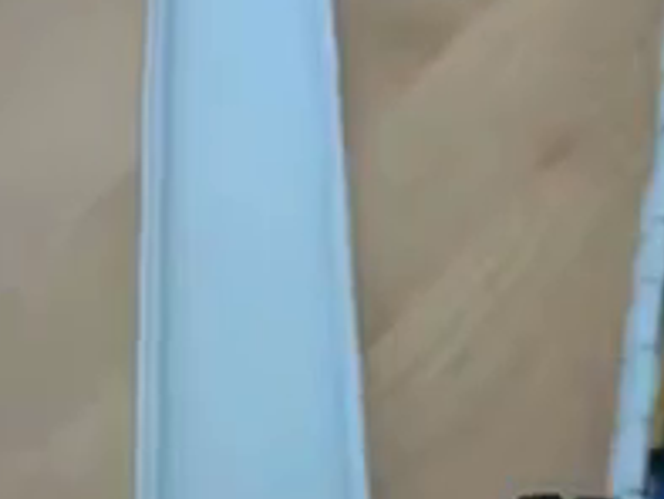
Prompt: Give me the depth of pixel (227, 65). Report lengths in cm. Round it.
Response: Approximately 31 cm.

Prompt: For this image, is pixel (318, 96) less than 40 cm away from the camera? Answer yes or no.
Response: Yes.

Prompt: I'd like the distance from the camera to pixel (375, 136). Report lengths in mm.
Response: Approximately 290 mm.

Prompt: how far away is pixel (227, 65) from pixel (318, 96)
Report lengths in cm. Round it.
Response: Roughly 3 cm in a straight line.

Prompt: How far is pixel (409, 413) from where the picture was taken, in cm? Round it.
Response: Looks like 25 cm.

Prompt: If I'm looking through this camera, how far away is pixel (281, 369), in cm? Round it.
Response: I'd say 26 cm.

